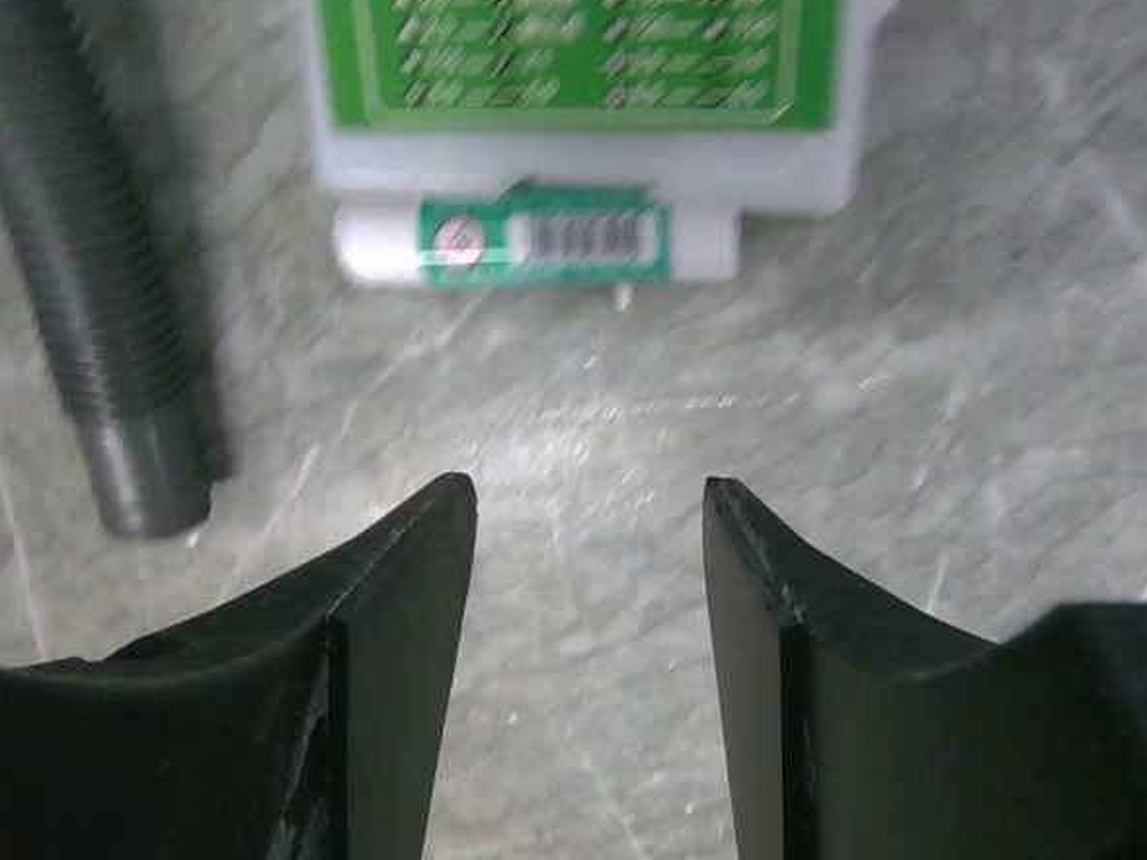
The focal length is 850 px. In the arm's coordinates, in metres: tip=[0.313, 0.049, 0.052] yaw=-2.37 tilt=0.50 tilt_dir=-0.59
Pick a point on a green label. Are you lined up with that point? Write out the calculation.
Green label: at (506, 26)
Spot straight below the gripper: (619, 398)
Offset right in the image ≈ -0.010 m
Offset up in the image ≈ 0.076 m
Image right, in the arm's axes = (cos(yaw), sin(yaw)) = (cos(-2.37), sin(-2.37)) = (-0.717, -0.697)
Image up, in the arm's axes = (-sin(yaw), cos(yaw)) = (0.697, -0.717)
Move = offset right × image right + offset up × image up = -0.010 × (-0.717, -0.697) + 0.076 × (0.697, -0.717) = (0.060, -0.048) m
New position = tip + move = (0.313, 0.049) + (0.060, -0.048) = (0.373, 0.001) m
Length of the move = √(0.060² + (-0.048)²) = 0.077 m
Lined up (within 0.02 m)? 0.077 ≥ 0.02, so no
